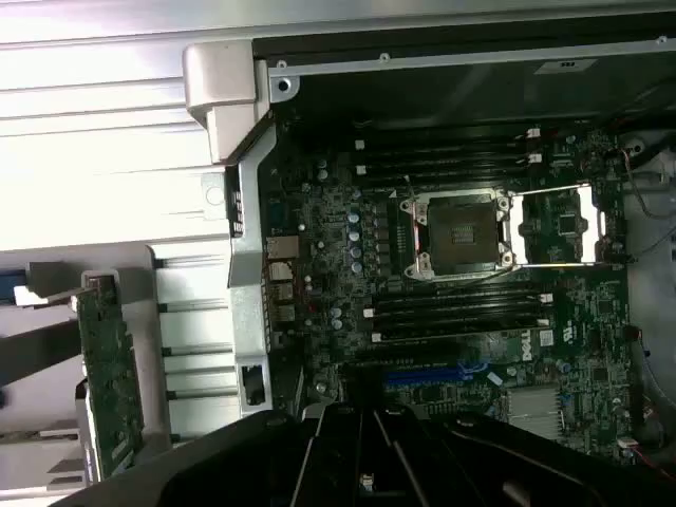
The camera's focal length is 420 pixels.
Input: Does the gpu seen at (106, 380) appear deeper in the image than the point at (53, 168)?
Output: No.
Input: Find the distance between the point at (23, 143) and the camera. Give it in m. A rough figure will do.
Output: Around 0.37 meters.
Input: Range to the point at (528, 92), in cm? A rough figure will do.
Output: Around 28 centimeters.
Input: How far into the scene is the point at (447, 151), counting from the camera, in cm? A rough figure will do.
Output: Around 35 centimeters.
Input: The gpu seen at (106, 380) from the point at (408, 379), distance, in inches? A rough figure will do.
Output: Around 9 inches.
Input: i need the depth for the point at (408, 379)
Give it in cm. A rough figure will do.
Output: Around 35 centimeters.
